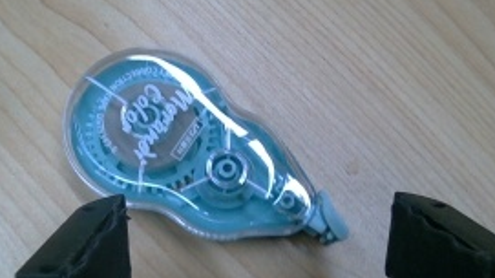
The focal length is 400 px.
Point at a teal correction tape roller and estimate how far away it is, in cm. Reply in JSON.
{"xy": [192, 150], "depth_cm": 11.9}
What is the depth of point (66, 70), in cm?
13.8
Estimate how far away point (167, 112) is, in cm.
11.9
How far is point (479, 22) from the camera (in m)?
0.154
